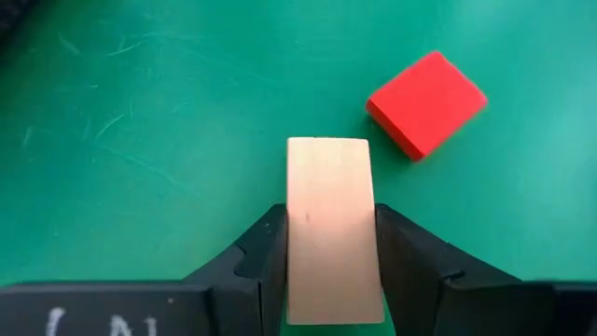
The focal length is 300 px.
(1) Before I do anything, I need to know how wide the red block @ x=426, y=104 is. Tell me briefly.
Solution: About 33 mm.
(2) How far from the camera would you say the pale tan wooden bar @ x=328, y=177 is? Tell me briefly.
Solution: The depth is 96 mm.
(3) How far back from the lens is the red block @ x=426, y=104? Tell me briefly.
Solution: 102 mm or so.
